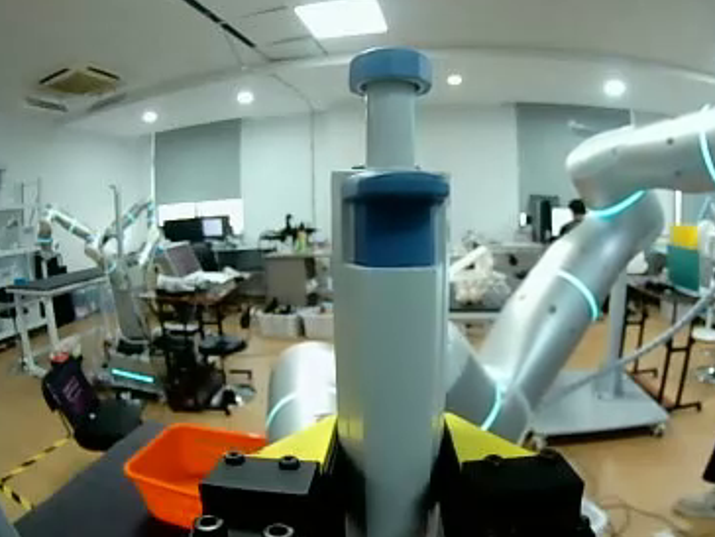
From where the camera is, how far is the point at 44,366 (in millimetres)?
2770

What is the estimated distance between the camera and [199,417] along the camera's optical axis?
2271mm

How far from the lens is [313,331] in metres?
3.723

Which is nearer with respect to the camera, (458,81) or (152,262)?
(152,262)

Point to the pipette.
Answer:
(387, 362)

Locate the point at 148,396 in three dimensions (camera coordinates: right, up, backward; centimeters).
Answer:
(-141.2, -85.2, -246.2)

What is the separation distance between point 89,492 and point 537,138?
17.949 feet

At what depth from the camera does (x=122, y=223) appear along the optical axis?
291.1cm

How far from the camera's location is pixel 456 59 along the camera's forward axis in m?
3.432

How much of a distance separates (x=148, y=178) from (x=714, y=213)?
8.115 metres

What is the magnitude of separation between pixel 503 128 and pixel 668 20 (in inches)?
111.50

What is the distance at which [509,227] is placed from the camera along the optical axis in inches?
197.78

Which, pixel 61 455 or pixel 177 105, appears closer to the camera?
pixel 61 455

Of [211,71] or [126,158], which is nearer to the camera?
[211,71]

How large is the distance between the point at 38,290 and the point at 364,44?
3.361m

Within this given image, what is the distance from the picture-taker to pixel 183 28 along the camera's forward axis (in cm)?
262.0

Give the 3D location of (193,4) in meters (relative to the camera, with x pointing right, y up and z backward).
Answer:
(-1.159, 1.783, -2.285)

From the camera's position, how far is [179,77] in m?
3.729
